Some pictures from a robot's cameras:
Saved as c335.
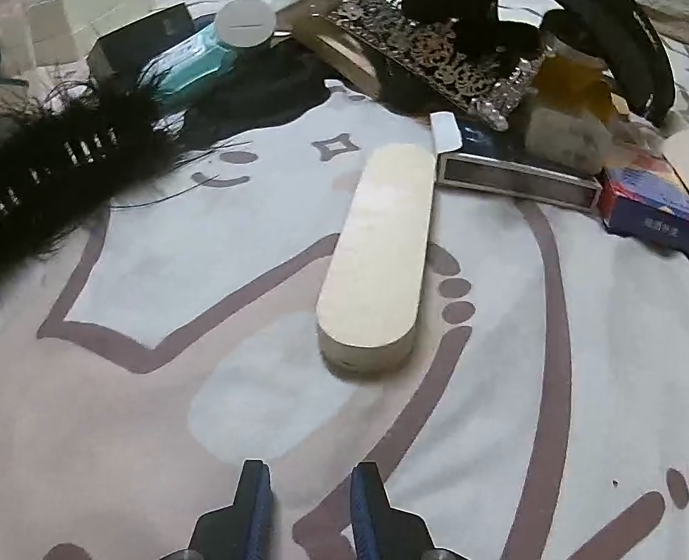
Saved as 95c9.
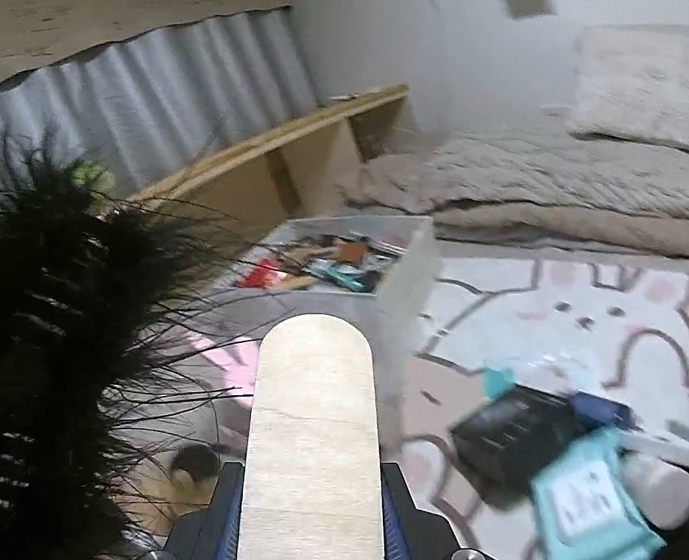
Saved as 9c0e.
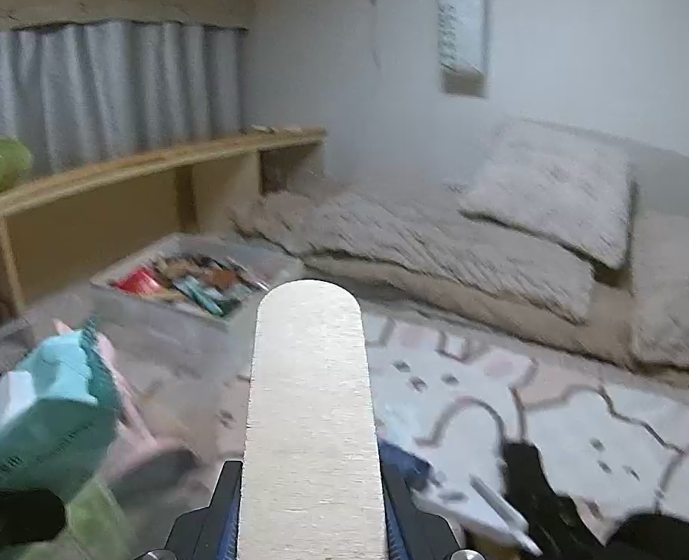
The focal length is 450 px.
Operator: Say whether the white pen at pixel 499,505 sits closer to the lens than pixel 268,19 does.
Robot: Yep.
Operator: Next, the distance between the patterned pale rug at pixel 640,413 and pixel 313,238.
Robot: 75.1 cm.
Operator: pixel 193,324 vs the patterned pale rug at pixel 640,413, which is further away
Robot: The patterned pale rug at pixel 640,413.
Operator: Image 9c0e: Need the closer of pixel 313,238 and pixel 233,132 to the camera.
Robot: Pixel 313,238.
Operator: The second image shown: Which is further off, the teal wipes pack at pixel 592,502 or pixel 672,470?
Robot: The teal wipes pack at pixel 592,502.
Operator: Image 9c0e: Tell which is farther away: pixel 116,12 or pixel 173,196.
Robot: Pixel 173,196.
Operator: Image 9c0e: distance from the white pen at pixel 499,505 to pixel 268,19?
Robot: 155.9 cm.
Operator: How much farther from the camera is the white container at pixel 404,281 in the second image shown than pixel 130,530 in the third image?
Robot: 36.4 cm.
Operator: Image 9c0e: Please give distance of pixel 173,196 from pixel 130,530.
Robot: 109.8 cm.
